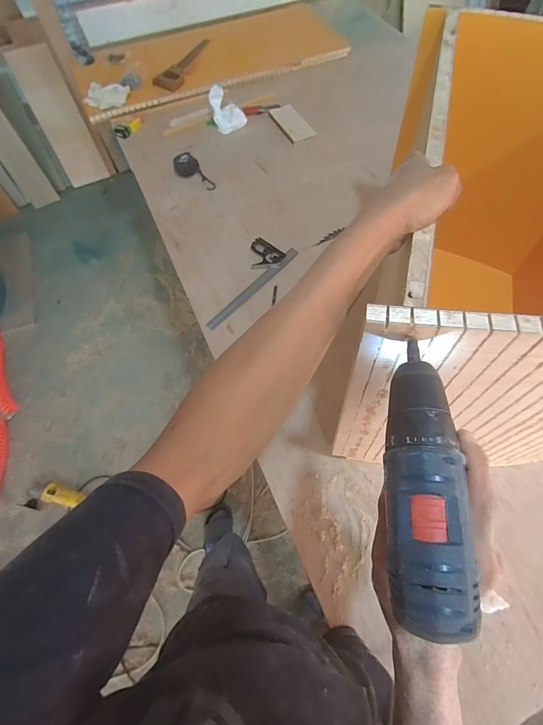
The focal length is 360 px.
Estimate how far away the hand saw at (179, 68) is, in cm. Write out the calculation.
Endpoints: (153, 84), (209, 40)
Actual size ≈ 25.7 cm
Size in the image = √((209 − 153)² + (84 − 40)²) = 71 px
Depth = focal length × actual size ÷ size in the image = 360 × 25.7 ÷ 71 = 130.3 cm
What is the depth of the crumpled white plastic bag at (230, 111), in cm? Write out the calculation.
Endpoints: (211, 86), (236, 131)
Actual size ≈ 16.3 cm
Size in the image = √((236 − 211)² + (131 − 86)²) = 51 px
Depth = focal length × actual size ÷ size in the image = 360 × 16.3 ÷ 51 = 115.1 cm
